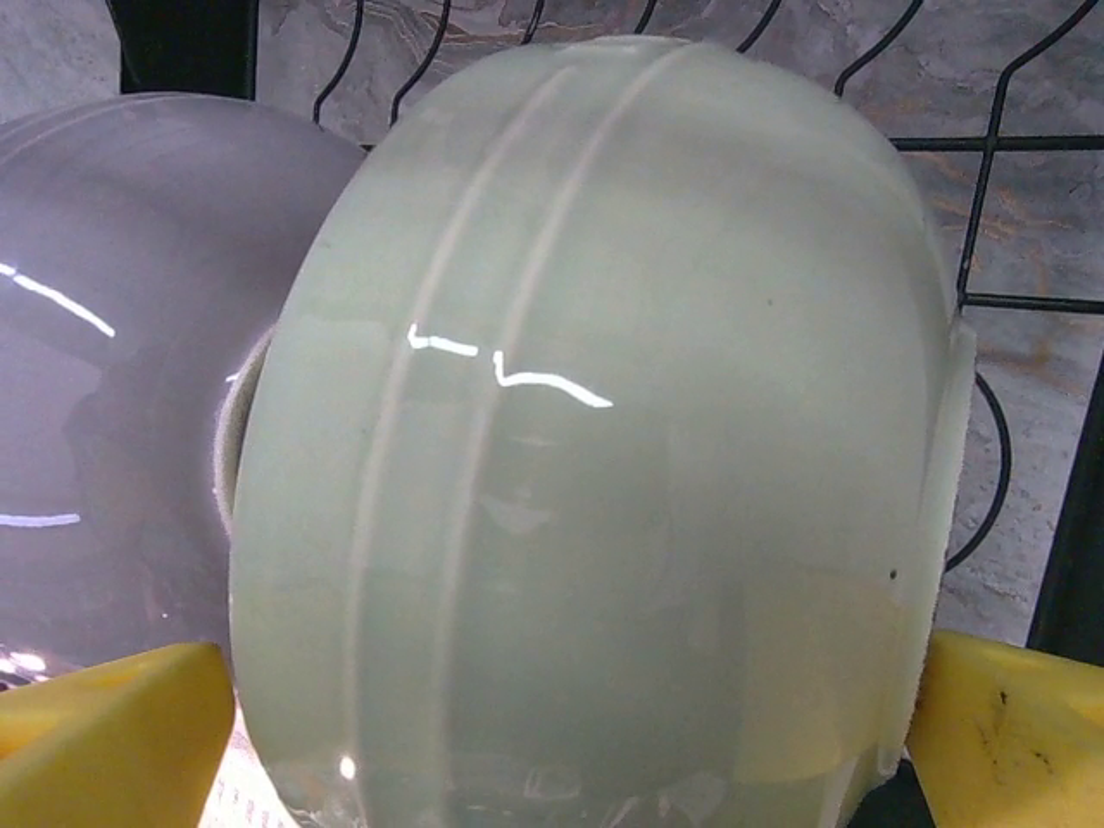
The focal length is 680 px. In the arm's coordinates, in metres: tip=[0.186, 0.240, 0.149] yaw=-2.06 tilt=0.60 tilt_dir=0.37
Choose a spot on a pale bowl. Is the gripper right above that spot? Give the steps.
Pale bowl: pixel (587, 432)
Where the gripper would land: (561, 669)
Error right in the picture ≈ 0.016 m
Error up in the picture ≈ 0.036 m
Picture right, in the arm's axes = (cos(yaw), sin(yaw)) = (cos(-2.06), sin(-2.06)) = (-0.470, -0.883)
Picture up, in the arm's axes = (-sin(yaw), cos(yaw)) = (0.883, -0.470)
Move = error right × picture right + error up × picture up = 0.016 × (-0.470, -0.883) + 0.036 × (0.883, -0.470) = (0.024, -0.031) m
Goal = tip + move = (0.186, 0.240) + (0.024, -0.031) = (0.210, 0.209) m
Distance to move = √(0.024² + (-0.031)²) = 0.039 m
Lined up (within 0.02 m)? 0.039 ≥ 0.02, so no
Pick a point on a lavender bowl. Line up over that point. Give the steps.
Lavender bowl: pixel (121, 380)
Where the gripper would land: (561, 669)
Error right in the picture ≈ -0.078 m
Error up in the picture ≈ 0.041 m
Picture right, in the arm's axes = (cos(yaw), sin(yaw)) = (cos(-2.06), sin(-2.06)) = (-0.470, -0.883)
Picture up, in the arm's axes = (-sin(yaw), cos(yaw)) = (0.883, -0.470)
Move = error right × picture right + error up × picture up = -0.078 × (-0.470, -0.883) + 0.041 × (0.883, -0.470) = (0.073, 0.050) m
Goal = tip + move = (0.186, 0.240) + (0.073, 0.050) = (0.259, 0.290) m
Distance to move = √(0.073² + 0.050²) = 0.088 m
Already lined up (within 0.02 m)? 0.088 ≥ 0.02, so no
